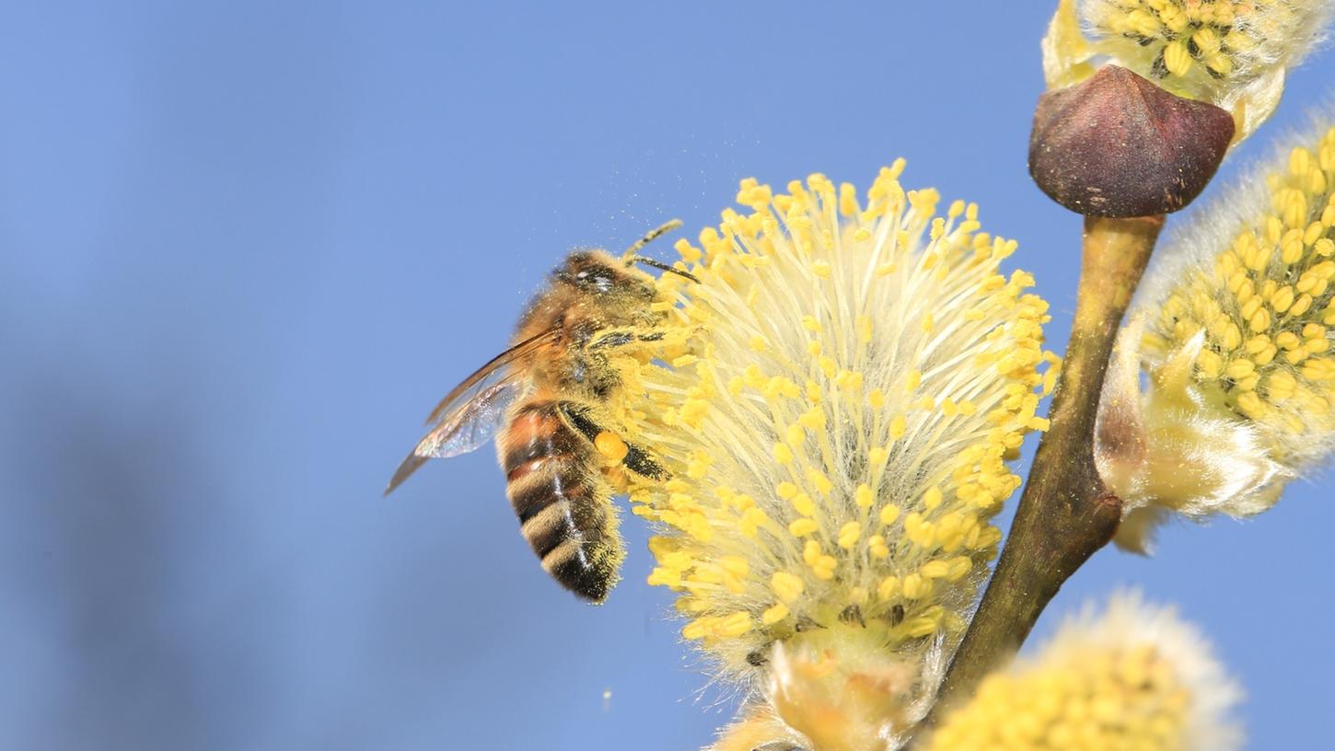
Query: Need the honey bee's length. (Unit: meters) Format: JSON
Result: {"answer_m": 0.013}
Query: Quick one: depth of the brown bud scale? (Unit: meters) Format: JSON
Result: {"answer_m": 0.086}
